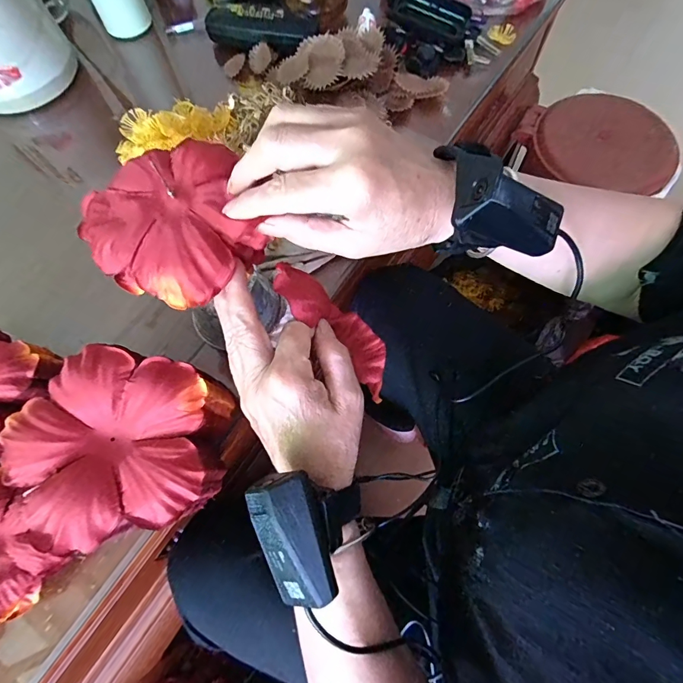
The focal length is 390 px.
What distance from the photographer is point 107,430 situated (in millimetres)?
281

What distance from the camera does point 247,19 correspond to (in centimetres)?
52.0

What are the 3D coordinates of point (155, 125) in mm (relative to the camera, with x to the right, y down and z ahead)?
(-196, -228, 416)

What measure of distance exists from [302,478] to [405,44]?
588 millimetres

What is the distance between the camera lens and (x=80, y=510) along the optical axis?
0.25m

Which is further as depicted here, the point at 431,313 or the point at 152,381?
the point at 431,313

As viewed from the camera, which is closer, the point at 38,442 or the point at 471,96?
the point at 38,442

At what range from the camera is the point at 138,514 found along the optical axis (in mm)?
260

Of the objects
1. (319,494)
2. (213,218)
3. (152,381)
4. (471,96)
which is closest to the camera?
(319,494)

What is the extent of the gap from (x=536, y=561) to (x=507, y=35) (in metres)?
0.64

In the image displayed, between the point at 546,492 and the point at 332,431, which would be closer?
the point at 546,492

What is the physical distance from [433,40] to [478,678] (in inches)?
26.31

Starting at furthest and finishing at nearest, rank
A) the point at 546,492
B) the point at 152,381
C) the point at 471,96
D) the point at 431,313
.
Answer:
the point at 471,96
the point at 431,313
the point at 152,381
the point at 546,492

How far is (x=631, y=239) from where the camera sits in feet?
0.92

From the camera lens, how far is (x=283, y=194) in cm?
21.4

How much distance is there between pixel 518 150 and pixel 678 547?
829 mm

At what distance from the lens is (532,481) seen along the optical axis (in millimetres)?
222

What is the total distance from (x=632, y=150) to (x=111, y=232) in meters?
0.88

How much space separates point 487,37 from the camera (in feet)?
1.77

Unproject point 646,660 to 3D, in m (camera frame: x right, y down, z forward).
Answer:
(0.110, 0.115, 0.142)

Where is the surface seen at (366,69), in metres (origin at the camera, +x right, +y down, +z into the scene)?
(0.029, -0.322, 0.466)

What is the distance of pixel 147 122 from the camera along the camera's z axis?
0.42 meters

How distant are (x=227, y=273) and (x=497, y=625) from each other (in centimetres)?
25.8
